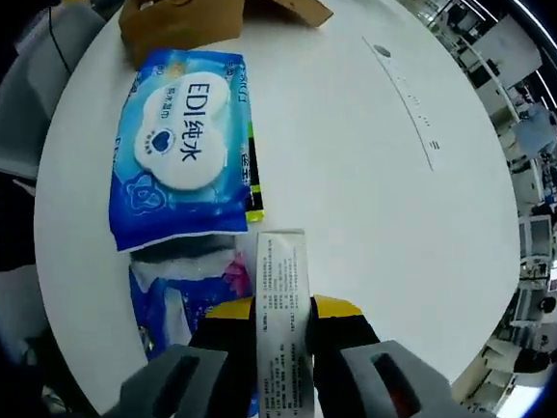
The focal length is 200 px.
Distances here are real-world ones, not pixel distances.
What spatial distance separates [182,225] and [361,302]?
17.3 centimetres

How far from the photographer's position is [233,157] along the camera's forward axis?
0.136 metres

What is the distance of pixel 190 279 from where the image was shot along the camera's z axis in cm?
10.9

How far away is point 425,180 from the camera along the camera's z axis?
21.6cm

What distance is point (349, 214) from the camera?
0.611ft

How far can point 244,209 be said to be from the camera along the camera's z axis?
0.131 meters

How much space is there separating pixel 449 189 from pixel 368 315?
0.728ft

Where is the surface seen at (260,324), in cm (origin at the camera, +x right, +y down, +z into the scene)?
(-0.9, 5.5, 8.5)

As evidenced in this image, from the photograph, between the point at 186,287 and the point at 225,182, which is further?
the point at 225,182

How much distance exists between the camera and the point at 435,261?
0.649 feet

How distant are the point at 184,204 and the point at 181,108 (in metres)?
0.076

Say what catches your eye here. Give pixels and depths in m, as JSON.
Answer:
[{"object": "blue wipes pack", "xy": [180, 158], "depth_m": 0.126}, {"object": "printed packet", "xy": [282, 338], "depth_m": 0.081}]

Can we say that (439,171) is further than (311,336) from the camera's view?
Yes

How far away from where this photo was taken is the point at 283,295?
94mm

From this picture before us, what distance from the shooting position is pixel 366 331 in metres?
0.068

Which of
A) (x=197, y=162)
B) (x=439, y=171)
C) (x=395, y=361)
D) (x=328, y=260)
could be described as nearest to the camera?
(x=395, y=361)

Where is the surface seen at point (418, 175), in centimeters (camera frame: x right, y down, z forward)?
(18.0, -4.4, 21.4)

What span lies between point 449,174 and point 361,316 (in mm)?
294
